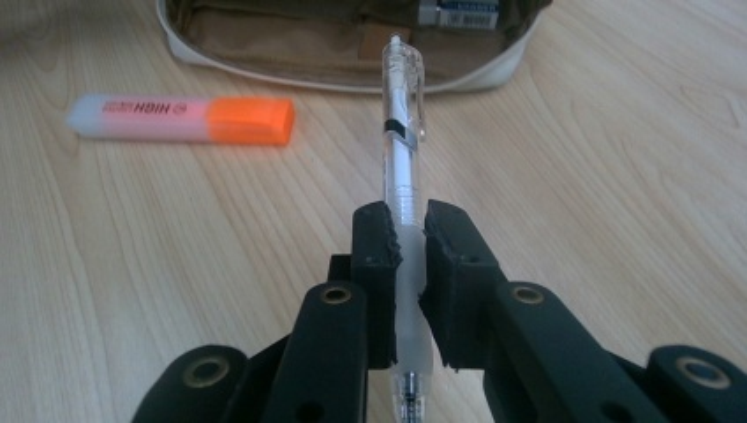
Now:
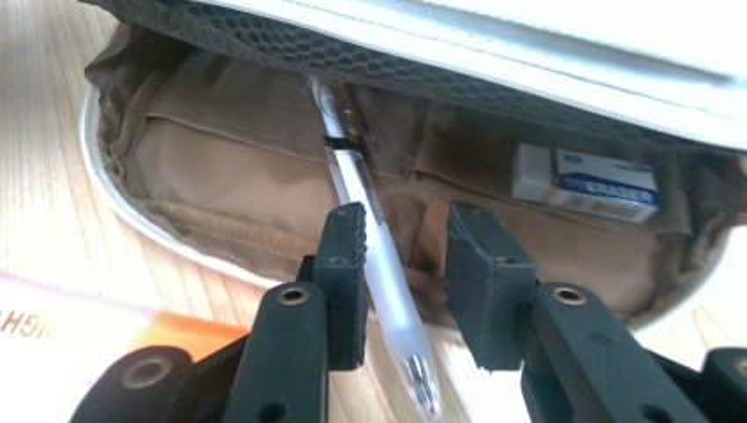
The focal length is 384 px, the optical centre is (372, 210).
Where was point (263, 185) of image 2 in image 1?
[269, 37]
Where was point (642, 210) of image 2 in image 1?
[491, 17]
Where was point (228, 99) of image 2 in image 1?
out of view
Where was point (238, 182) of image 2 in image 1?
[253, 37]
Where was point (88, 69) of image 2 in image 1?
out of view
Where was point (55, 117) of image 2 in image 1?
[130, 23]
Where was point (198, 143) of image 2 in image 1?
[226, 21]
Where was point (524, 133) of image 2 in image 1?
out of view
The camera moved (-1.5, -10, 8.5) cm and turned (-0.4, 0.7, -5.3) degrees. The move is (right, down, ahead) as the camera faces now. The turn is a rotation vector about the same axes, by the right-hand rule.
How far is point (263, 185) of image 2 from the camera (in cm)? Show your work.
Match in image 1: (269, 37)
Lens distortion: small
Without the rotation = (269, 37) rotated by (0.4, -0.7, 5.3) degrees = (280, 24)
Disparity in y = 24 − 185 = -161 px
Pixels from centre = 24 − 210 = -186 px
Depth = (focal length × move down − pixels from centre × move ahead) ÷ disparity = (384 × (-10) − (-186) × 8.5) ÷ (-161) = (-3840 − (-1581)) ÷ (-161) = -2259 ÷ (-161) = 14.0 cm
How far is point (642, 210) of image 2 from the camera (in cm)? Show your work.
Match in image 1: (491, 17)
Lens distortion: small
Without the rotation = (491, 17) rotated by (0.4, -0.7, 5.3) degrees = (504, 26)
Disparity in y = 26 − 210 = -184 px
Pixels from centre = 26 − 210 = -184 px
Depth = (focal length × move down − pixels from centre × move ahead) ÷ disparity = (384 × (-10) − (-184) × 8.5) ÷ (-184) = (-3840 − (-1564)) ÷ (-184) = -2276 ÷ (-184) = 12.4 cm
